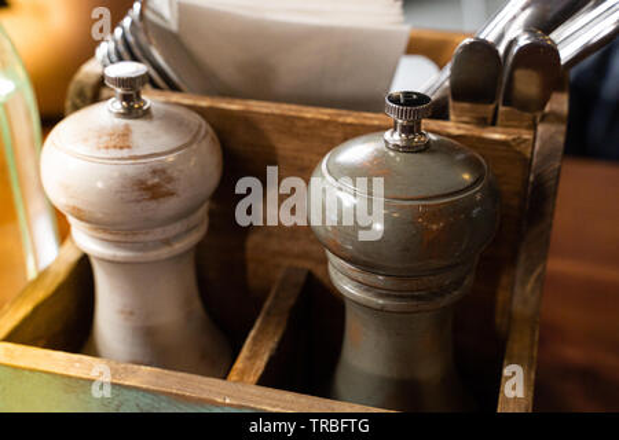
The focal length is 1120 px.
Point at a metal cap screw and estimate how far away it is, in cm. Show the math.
Pixel: (407, 121)
Edges: (406, 151), (409, 92)
Span in pixels = √((409 − 406)² + (151 − 92)²) = 59 px
Actual span ≈ 1.9 cm
Distance from the camera = focal length × actual span / span in pixels = 1120 × 1.9 / 59 = 36.1 cm
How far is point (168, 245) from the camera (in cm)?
40.2
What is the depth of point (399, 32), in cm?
44.9
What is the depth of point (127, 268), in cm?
40.5
